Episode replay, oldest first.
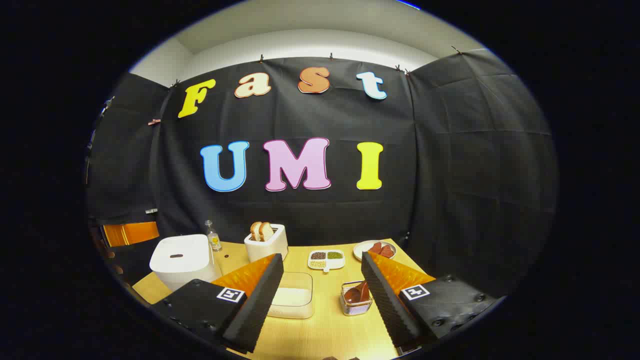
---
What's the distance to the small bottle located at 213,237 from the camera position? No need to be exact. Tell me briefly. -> Somewhere near 626 mm.
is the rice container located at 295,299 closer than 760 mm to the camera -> yes
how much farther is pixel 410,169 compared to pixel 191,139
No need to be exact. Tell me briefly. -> by 267 mm
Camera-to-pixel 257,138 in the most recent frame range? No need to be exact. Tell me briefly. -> That's 794 mm.
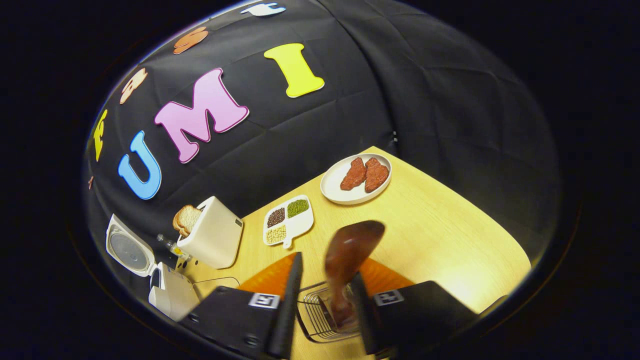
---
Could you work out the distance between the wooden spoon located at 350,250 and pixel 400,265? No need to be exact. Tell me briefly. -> Roughly 187 mm.
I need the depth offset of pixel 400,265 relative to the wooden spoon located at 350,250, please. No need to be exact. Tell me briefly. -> 113 mm behind.
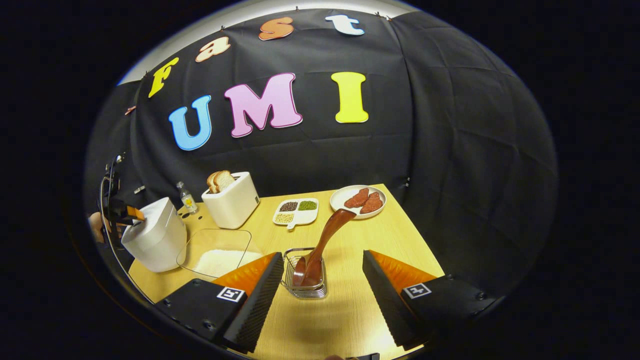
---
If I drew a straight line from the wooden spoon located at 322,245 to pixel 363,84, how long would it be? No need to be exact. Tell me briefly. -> About 795 mm, straight-line.
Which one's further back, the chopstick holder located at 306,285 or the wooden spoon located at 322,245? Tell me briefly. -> The farther one is the wooden spoon.
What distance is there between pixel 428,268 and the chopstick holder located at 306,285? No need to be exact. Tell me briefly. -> Estimated: 268 mm.
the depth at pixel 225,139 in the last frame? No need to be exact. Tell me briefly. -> 659 mm or so.
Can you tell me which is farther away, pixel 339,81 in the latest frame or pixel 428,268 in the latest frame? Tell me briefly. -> Pixel 339,81 in the latest frame is further away.
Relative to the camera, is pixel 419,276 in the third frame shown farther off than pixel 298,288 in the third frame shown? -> no
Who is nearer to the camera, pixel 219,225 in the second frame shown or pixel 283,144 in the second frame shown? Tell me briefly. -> Pixel 219,225 in the second frame shown is in front.
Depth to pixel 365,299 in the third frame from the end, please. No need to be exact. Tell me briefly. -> Maybe 294 mm.
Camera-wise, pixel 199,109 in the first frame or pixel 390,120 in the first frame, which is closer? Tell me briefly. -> Pixel 199,109 in the first frame is closer.
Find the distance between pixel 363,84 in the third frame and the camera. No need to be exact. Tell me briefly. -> I'd say 624 mm.
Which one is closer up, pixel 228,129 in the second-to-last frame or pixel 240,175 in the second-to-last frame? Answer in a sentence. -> It looks like pixel 228,129 in the second-to-last frame is nearer.
